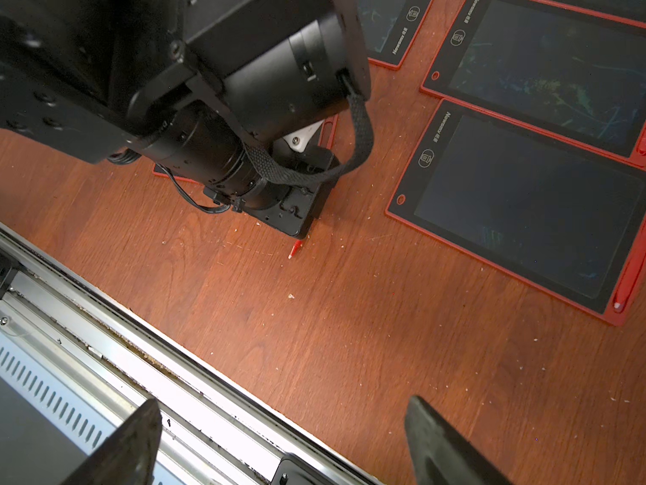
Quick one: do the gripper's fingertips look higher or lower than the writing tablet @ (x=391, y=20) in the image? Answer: Lower.
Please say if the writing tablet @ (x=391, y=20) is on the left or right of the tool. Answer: Right.
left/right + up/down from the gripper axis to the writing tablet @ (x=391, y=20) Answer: Right 121 mm and up 169 mm.
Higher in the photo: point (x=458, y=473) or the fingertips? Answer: The fingertips.
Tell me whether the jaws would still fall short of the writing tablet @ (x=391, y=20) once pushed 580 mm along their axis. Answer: No.
